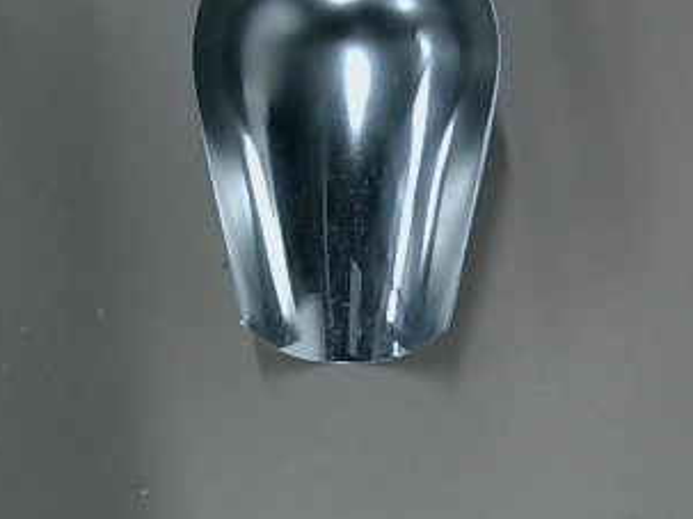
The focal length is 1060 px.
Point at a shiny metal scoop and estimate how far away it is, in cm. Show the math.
Position in the image: (348, 26)
Edges: (195, 78), (497, 78)
Size in pixels = 497 − 195 = 302 px
True size ≈ 9.4 cm
Distance from the camera = focal length × true size ÷ size in pixels = 1060 × 9.4 ÷ 302 = 33.0 cm
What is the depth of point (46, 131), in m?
0.364
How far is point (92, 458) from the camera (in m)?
0.363
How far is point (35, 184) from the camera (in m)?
0.364
